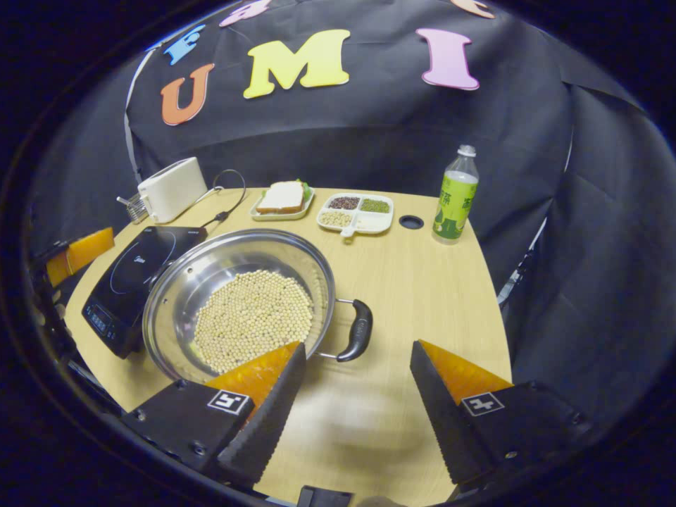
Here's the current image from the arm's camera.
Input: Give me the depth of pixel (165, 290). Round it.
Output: About 11 in from the camera.
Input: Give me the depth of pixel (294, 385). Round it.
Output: About 4 in from the camera.
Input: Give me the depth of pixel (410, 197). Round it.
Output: About 23 in from the camera.
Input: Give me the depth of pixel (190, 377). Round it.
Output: About 7 in from the camera.
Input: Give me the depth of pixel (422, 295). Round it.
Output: About 13 in from the camera.
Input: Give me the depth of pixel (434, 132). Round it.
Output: About 21 in from the camera.
